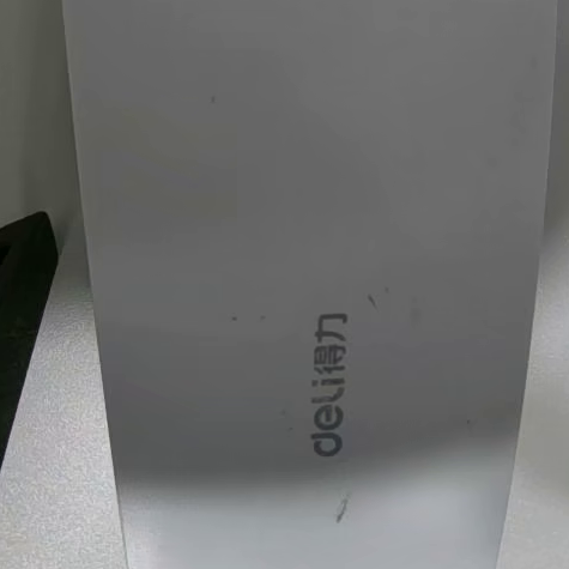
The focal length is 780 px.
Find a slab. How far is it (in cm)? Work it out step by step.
Pixel: (306, 204)
Edge pixels: (89, 272), (538, 267)
Size in the image = sqrt((538 - 89)^2 + (272 - 267)^2) = 449 px
Real size: about 5.8 cm
Distance = focal length * real size / size in the image = 780 * 5.8 / 449 = 10.1 cm
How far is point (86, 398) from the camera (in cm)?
13.6
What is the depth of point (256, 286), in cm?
9.9
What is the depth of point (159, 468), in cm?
10.8
